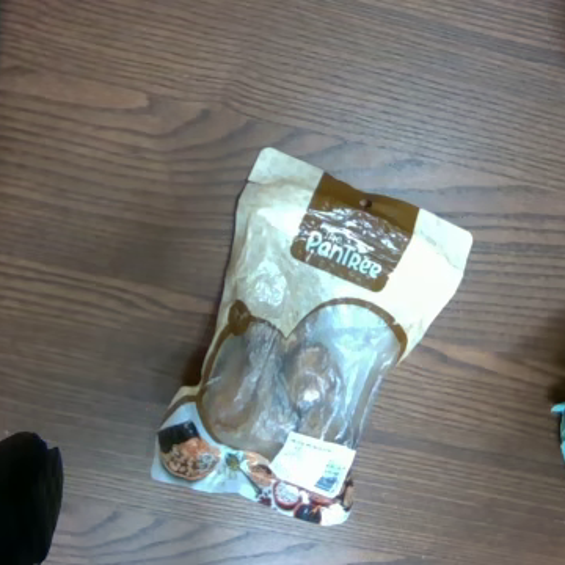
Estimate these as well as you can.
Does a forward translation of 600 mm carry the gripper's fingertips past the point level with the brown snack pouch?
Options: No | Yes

Yes

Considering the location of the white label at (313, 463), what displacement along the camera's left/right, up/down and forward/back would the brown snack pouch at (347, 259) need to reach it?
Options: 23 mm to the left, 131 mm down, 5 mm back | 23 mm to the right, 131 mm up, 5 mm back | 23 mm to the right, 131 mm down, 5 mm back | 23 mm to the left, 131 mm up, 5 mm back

23 mm to the left, 131 mm down, 5 mm back

